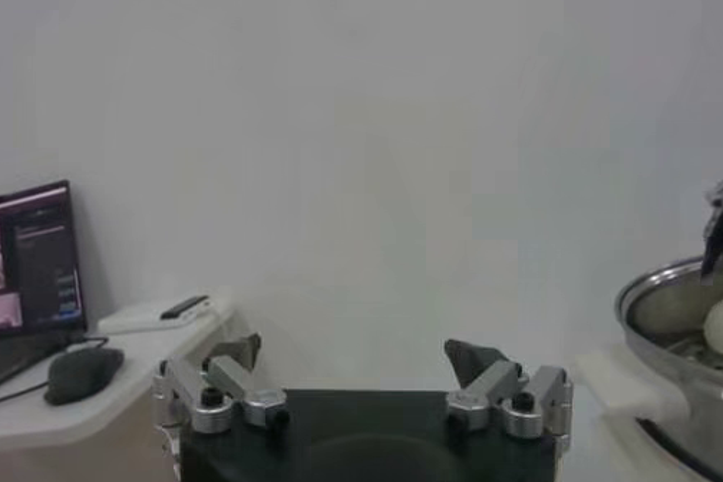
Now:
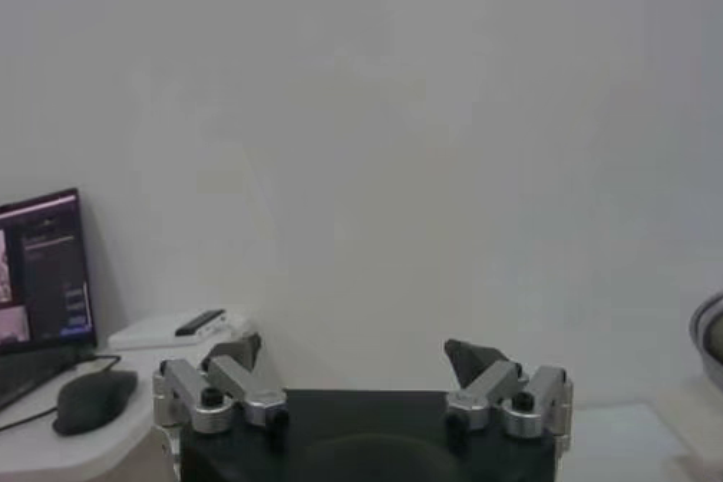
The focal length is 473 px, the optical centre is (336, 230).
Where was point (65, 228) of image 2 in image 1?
[56, 218]
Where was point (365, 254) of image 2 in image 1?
[340, 243]
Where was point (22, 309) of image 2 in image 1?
[15, 295]
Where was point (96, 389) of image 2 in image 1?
[85, 364]
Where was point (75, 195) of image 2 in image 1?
[66, 187]
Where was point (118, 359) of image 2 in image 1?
[106, 340]
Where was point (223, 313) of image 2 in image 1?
[206, 298]
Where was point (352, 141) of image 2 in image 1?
[328, 136]
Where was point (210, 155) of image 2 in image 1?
[195, 149]
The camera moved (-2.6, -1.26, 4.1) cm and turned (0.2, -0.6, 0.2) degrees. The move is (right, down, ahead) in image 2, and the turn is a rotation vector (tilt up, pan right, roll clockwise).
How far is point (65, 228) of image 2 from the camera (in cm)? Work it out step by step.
Same point in image 1: (56, 218)
Lens distortion: small
With the camera's turn undone = (56, 218) rotated by (-0.2, 0.6, -0.2) degrees = (63, 221)
Disparity in y = 221 - 228 = -7 px, too small to triangulate
Estimated depth ≈ 73.9 cm
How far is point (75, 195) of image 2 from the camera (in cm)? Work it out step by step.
Same point in image 1: (66, 187)
Lens distortion: small
With the camera's turn undone = (66, 187) rotated by (-0.2, 0.6, -0.2) degrees = (72, 190)
Disparity in y = 190 - 195 = -5 px, too small to triangulate
Estimated depth ≈ 73.7 cm
